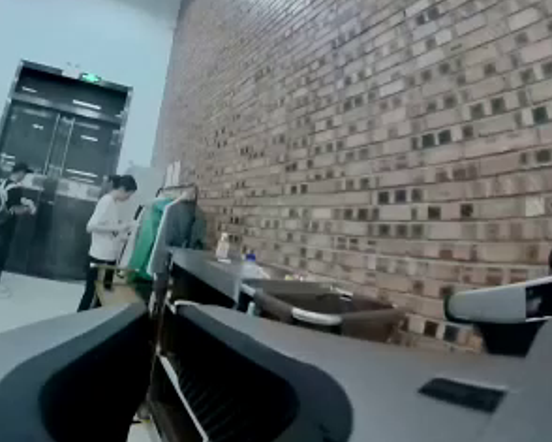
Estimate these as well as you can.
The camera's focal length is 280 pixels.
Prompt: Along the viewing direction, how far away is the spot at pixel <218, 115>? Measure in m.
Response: 2.345 meters.

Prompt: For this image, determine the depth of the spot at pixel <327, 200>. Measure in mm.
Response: 1366 millimeters.

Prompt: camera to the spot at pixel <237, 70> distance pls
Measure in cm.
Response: 215.8 centimeters.

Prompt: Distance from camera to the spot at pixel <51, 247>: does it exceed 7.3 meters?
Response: No.

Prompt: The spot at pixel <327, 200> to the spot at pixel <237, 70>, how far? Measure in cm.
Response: 147.9 centimeters.

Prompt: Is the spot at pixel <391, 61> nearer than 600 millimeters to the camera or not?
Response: No.

